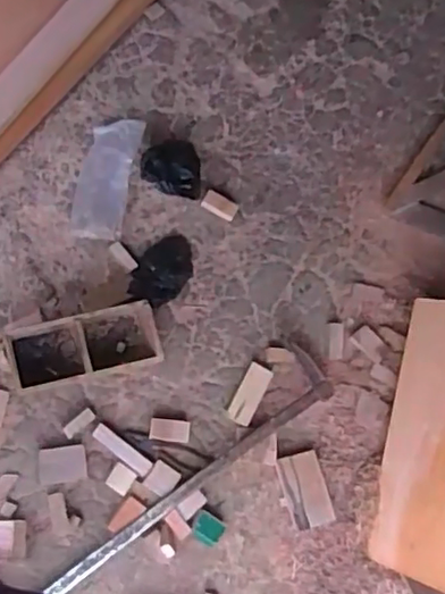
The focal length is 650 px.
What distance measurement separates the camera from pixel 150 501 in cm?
129.2

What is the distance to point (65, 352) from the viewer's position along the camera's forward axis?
4.312ft

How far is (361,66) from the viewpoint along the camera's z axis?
1654mm

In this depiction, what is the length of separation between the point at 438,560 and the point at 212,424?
474 mm

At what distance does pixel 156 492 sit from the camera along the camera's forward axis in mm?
1298

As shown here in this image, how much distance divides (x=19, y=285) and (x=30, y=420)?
0.930 feet

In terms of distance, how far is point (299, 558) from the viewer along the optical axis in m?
1.346

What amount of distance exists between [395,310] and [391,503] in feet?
1.338

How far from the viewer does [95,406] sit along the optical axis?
133.4cm

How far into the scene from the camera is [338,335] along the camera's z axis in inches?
57.57

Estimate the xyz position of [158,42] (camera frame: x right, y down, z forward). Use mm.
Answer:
(-154, -598, 1526)

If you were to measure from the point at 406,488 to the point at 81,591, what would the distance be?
0.661 m

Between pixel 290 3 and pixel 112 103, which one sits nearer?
pixel 112 103

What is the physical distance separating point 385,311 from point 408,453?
310 mm

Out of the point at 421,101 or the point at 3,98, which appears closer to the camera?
the point at 3,98

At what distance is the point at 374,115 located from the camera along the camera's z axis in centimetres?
162.6

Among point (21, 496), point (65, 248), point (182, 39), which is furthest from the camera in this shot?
point (182, 39)

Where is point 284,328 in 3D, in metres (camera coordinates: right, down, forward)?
(0.126, 0.068, 1.443)

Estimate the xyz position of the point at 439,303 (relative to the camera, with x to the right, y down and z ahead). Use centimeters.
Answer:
(42.1, 1.3, 137.5)

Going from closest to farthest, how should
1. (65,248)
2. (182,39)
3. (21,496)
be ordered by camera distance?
(21,496) → (65,248) → (182,39)

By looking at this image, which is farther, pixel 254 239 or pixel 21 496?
pixel 254 239

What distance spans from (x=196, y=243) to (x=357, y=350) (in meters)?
0.412

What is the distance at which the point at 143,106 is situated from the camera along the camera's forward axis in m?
1.493
